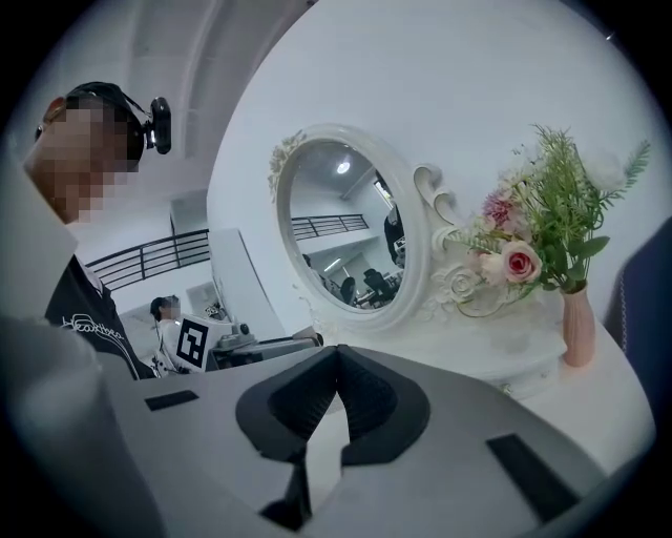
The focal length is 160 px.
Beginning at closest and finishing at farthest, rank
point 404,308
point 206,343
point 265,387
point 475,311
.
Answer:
point 265,387 < point 206,343 < point 475,311 < point 404,308

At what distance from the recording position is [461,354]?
27.6 centimetres

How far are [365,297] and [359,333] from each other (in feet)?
0.41

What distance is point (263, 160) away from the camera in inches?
25.42

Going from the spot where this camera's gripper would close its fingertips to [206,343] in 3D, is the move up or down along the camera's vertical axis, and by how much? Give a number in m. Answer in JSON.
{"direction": "down", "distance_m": 0.036}

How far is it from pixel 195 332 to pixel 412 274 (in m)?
0.38

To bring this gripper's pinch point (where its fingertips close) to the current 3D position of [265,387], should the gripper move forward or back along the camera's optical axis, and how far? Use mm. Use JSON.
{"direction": "back", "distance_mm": 48}

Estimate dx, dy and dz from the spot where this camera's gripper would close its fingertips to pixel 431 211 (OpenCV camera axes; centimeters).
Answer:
(18.2, -15.8, 15.6)

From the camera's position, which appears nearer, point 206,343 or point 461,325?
point 206,343

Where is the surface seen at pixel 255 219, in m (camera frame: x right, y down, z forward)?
(-0.484, -0.290, 0.864)

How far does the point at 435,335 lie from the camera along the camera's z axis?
0.32 meters

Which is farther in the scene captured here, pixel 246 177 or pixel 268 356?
pixel 246 177

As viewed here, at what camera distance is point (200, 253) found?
2.83 meters

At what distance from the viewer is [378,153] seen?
0.28 m

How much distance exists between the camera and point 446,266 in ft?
0.89

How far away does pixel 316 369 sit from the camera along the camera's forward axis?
0.268 ft

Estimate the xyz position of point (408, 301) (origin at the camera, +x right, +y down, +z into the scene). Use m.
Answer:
(0.161, 0.075, 0.335)

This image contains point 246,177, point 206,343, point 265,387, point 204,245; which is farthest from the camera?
point 204,245

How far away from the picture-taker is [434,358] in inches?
12.85

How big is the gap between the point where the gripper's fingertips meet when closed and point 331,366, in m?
0.02

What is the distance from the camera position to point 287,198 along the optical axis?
23.42 inches

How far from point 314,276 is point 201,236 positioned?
3857mm

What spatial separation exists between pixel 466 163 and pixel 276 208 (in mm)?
616

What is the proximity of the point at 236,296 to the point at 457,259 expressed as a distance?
46.55 inches

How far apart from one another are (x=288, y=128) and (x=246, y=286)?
3.246ft

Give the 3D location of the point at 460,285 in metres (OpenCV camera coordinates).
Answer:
(0.224, 0.032, 0.245)

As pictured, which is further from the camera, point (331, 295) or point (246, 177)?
point (246, 177)
